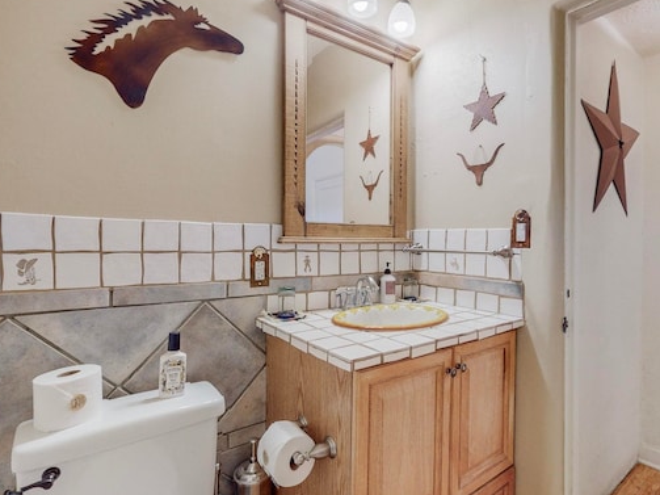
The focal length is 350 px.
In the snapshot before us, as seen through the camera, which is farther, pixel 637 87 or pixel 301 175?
pixel 637 87

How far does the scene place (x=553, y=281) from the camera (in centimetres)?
125

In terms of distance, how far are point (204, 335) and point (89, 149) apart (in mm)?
646

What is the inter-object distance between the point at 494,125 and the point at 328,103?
679mm

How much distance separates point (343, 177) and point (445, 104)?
0.58 meters

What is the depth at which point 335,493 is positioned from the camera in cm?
94

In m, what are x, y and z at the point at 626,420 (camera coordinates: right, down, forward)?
(1.49, 0.87, 1.76)

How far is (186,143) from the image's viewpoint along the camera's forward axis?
3.75ft

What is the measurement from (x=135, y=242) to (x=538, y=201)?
1367 millimetres

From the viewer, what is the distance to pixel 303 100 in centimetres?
135

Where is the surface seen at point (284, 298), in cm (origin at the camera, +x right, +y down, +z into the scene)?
(-17, 19, 133)

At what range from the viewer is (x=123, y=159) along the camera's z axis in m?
1.05

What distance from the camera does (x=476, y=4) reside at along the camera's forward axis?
1454 millimetres

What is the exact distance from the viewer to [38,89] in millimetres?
933

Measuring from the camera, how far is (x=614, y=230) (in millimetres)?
1628

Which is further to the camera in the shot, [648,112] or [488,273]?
[648,112]

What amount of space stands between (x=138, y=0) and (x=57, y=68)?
1.06ft

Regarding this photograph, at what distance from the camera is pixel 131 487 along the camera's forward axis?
877 millimetres

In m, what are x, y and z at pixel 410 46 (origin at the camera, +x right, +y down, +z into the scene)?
(0.39, -0.96, 1.66)

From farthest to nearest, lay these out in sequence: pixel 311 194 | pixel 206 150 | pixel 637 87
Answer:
1. pixel 637 87
2. pixel 311 194
3. pixel 206 150

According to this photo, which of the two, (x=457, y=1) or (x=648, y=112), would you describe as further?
(x=648, y=112)

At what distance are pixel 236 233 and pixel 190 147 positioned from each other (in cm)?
31

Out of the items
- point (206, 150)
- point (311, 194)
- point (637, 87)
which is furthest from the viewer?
point (637, 87)
